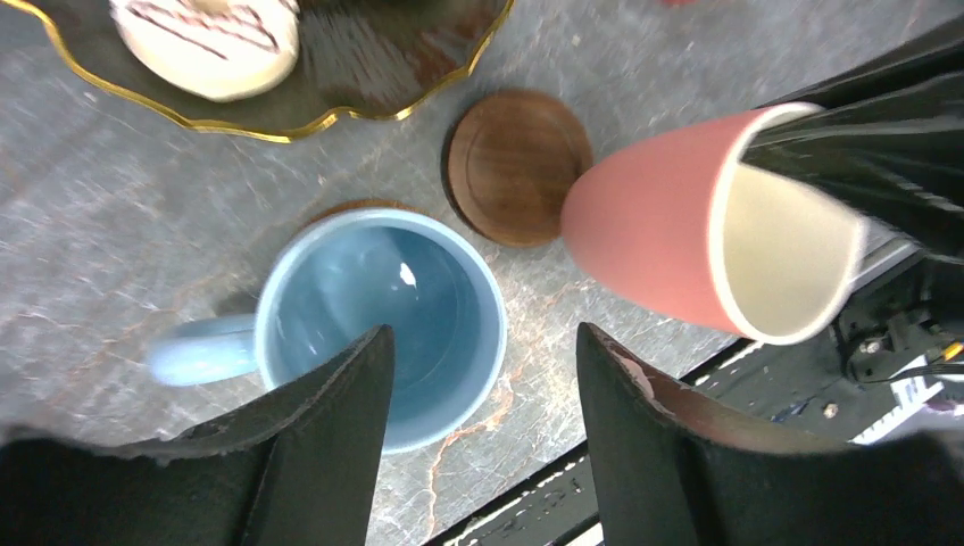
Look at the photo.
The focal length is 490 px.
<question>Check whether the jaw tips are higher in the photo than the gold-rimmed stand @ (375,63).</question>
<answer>no</answer>
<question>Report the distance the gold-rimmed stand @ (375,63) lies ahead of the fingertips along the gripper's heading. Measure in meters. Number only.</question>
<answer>0.151</answer>
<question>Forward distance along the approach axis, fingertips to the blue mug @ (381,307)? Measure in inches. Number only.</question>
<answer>2.8</answer>
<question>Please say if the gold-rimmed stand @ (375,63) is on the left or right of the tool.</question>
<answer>left</answer>
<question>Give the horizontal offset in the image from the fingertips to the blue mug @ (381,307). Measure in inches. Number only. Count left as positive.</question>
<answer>2.1</answer>
